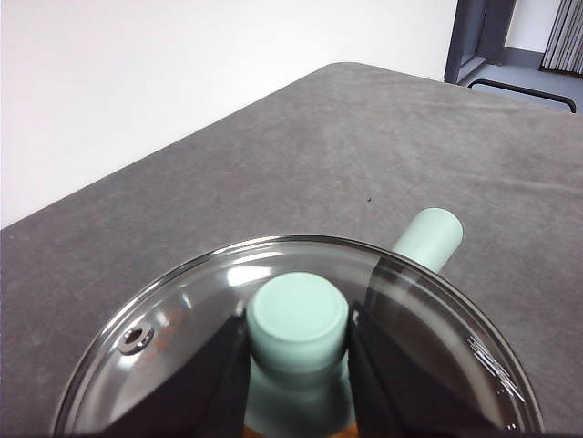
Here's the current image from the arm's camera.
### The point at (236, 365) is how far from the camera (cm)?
About 9.1 centimetres.

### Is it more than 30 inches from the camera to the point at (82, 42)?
No.

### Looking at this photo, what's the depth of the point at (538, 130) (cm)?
About 59.6 centimetres.

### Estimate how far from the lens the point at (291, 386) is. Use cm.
About 11.3 centimetres.

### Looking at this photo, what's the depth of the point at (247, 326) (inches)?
About 4.2 inches.

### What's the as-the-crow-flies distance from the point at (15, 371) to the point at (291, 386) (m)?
About 0.302 metres.

